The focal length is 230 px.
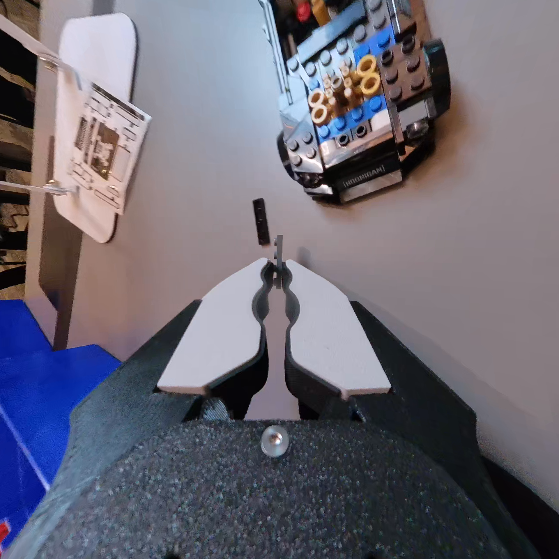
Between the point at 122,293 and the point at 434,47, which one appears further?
the point at 122,293

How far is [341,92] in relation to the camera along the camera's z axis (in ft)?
0.344

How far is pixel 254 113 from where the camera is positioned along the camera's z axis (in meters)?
0.164

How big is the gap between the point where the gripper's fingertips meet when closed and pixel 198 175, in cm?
11.5

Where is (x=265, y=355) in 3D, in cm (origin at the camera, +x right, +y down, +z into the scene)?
(-0.5, 2.6, 8.0)

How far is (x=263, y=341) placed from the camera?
76 millimetres

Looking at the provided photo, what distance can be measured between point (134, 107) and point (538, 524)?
1.246 ft

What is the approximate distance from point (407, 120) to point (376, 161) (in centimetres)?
2.0

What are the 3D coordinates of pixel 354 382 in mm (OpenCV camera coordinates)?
(21, 29, 65)

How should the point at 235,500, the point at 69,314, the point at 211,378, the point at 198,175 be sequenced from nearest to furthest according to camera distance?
the point at 235,500 → the point at 211,378 → the point at 198,175 → the point at 69,314

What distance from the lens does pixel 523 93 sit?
3.84 inches

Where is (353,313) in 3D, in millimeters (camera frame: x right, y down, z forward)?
(28, 13, 89)

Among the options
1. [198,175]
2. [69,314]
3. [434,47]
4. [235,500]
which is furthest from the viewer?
[69,314]

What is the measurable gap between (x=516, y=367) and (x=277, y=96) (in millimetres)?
199

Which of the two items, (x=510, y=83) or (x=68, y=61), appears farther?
(x=68, y=61)

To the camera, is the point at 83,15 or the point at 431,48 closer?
the point at 431,48

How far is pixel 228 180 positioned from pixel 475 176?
0.496 feet

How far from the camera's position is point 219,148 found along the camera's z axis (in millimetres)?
182

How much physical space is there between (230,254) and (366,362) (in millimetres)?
141

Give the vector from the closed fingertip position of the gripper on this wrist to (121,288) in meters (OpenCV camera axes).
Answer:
(-0.185, 0.020, 0.134)

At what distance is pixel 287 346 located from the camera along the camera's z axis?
7.5 centimetres

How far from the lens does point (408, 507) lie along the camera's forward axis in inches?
1.61

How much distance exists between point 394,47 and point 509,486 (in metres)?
0.198

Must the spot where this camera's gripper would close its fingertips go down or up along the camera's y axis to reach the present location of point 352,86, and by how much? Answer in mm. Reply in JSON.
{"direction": "up", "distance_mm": 75}

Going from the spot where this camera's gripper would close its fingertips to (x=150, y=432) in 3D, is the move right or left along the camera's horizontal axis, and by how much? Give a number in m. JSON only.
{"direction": "left", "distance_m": 0.028}

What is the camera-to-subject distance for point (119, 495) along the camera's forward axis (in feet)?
0.135

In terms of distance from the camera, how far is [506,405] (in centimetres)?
10.9
